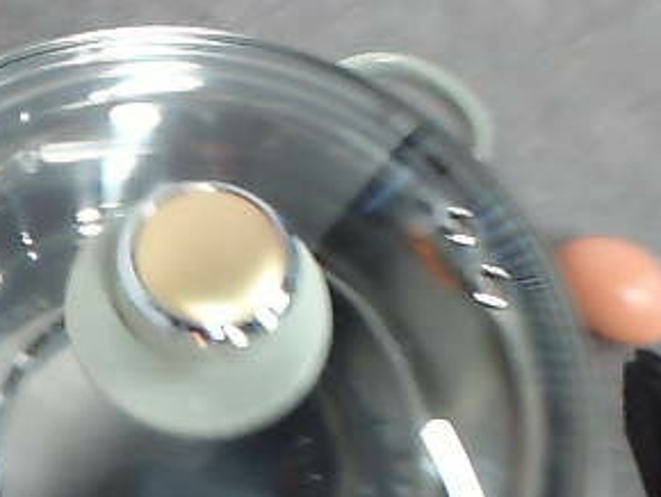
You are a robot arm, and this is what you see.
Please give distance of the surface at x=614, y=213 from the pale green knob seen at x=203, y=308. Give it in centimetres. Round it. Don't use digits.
Thirty-four centimetres.

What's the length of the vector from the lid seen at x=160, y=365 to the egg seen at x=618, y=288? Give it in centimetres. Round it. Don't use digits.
Twenty-eight centimetres.

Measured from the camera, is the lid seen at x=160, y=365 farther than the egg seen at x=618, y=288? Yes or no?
No.

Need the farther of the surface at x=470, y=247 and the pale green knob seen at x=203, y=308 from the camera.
The surface at x=470, y=247.

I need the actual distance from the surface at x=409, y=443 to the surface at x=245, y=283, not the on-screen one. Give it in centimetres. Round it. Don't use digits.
Sixteen centimetres.

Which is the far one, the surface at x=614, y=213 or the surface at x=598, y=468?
The surface at x=614, y=213.

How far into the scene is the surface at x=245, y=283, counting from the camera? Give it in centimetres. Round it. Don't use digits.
Twenty-six centimetres.

